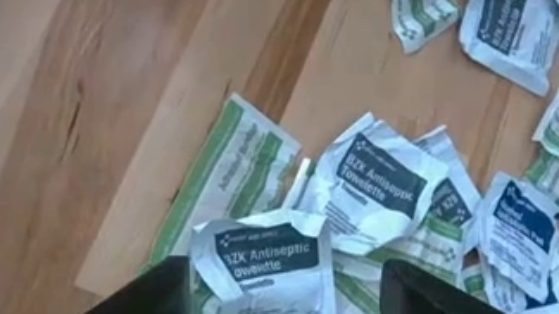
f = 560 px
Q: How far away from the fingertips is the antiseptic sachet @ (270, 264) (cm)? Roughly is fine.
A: 9 cm
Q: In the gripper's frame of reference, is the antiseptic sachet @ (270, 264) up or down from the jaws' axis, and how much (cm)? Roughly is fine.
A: down 3 cm
